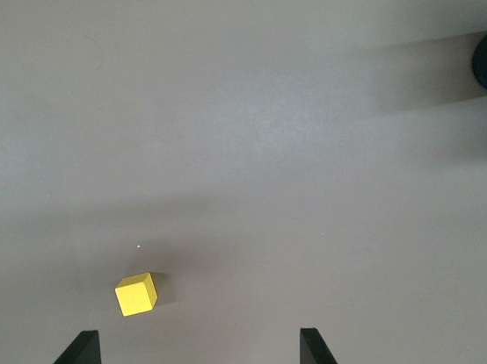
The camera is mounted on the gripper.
**how far do I still have to push forward to be even with the yellow block at pixel column 135, row 291
I need it in m. Leave out the unit.**
0.357

**How far left/right must the TCP travel to sit in line with the yellow block at pixel column 135, row 291? I need it in m. Leave out the unit. Use signs: + is left.**
0.121

